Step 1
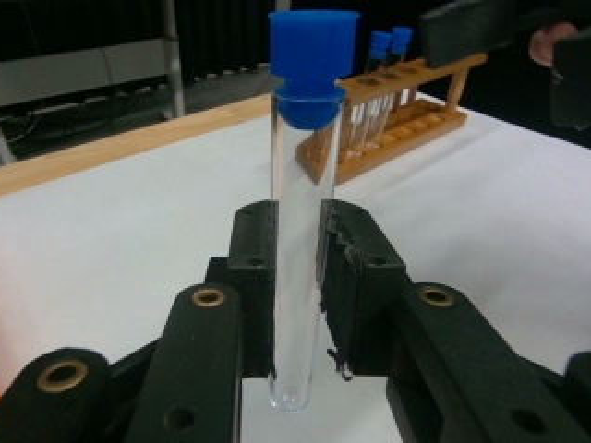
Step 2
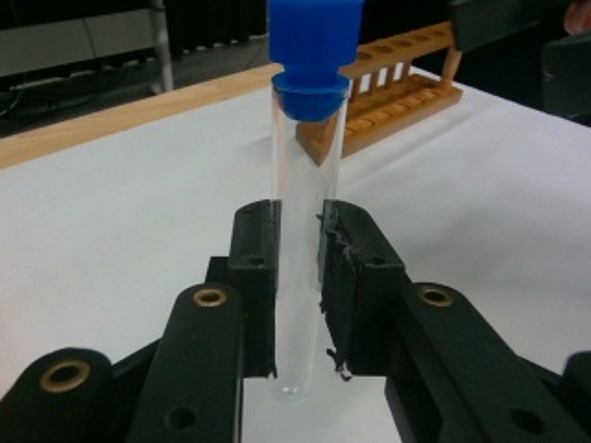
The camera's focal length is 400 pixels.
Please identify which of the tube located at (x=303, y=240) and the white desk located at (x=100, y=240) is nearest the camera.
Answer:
The tube
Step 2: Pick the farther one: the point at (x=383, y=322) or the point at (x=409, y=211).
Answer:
The point at (x=409, y=211)
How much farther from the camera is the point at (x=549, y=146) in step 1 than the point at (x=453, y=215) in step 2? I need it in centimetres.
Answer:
16.4 centimeters
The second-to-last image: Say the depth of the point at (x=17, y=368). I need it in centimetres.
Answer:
20.6 centimeters
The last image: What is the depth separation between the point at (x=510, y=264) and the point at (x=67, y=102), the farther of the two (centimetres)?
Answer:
143.9 centimeters
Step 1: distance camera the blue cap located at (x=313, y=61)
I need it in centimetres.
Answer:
6.1 centimeters
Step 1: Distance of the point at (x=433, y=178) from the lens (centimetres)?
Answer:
41.1 centimeters
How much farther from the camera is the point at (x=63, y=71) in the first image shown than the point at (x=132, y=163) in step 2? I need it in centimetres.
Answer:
113.6 centimeters
